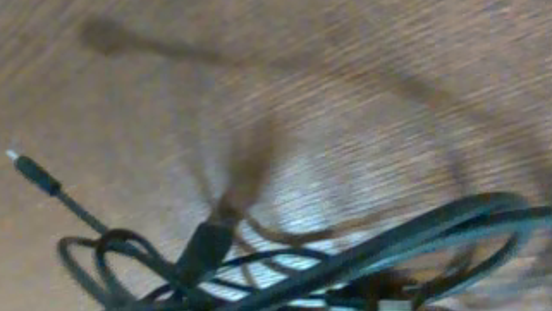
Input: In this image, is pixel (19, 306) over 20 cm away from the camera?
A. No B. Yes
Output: B
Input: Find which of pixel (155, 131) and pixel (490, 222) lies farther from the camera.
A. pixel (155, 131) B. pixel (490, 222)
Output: A
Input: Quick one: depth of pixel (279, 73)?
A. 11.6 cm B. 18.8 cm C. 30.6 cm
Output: B
